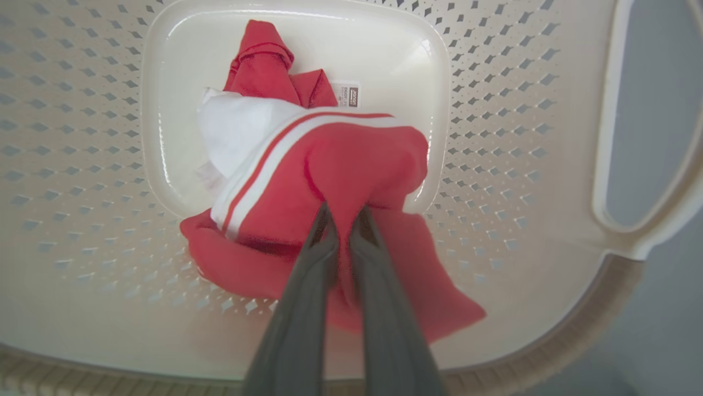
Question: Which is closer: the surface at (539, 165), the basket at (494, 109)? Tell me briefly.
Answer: The surface at (539, 165), I think.

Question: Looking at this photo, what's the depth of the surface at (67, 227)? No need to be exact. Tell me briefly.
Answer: Estimated at 0.14 metres.

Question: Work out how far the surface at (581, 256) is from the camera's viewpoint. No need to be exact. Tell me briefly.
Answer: Estimated at 0.11 metres.

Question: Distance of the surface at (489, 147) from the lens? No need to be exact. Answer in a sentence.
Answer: Its depth is about 0.19 metres.

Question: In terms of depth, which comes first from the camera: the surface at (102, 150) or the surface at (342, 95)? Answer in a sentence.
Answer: That would be the surface at (102, 150).

